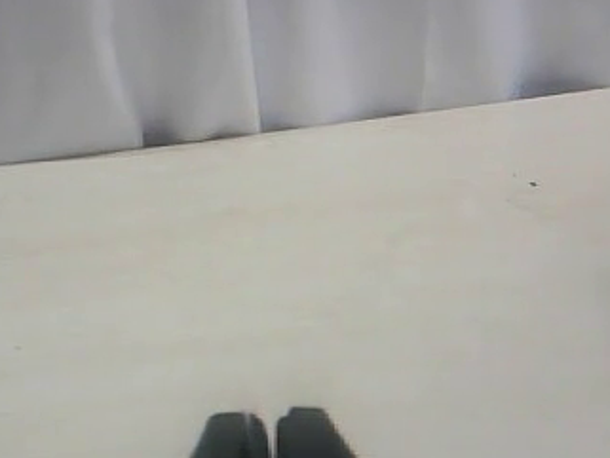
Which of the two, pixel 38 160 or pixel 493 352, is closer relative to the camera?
pixel 493 352

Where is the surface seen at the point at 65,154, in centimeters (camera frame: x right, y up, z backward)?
(-17.2, 5.3, -66.9)

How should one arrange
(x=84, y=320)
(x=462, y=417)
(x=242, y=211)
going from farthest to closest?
(x=242, y=211), (x=84, y=320), (x=462, y=417)

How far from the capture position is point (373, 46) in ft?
2.261

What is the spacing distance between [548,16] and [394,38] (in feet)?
0.379

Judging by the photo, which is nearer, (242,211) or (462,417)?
(462,417)

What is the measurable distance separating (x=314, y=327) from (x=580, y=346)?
128 mm

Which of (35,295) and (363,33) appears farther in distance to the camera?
(363,33)

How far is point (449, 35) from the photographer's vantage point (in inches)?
27.34

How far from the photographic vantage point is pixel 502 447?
0.393m

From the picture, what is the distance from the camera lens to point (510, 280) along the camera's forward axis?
50.3 cm

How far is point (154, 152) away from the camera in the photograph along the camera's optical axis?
671 millimetres

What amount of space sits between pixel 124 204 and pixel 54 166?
3.48 inches

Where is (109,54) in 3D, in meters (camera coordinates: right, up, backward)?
(-0.134, 0.119, -0.641)

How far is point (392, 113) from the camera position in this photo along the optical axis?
71.8 centimetres

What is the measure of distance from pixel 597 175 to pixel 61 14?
0.361 m

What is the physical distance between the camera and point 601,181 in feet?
1.941

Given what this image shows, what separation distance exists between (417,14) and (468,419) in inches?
14.23

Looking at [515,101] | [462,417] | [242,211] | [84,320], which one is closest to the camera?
[462,417]

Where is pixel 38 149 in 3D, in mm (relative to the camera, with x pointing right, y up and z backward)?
(-190, 57, -664)

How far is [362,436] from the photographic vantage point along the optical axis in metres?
0.404

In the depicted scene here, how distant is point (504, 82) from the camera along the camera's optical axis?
719mm

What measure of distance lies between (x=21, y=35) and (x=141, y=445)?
1.095 feet
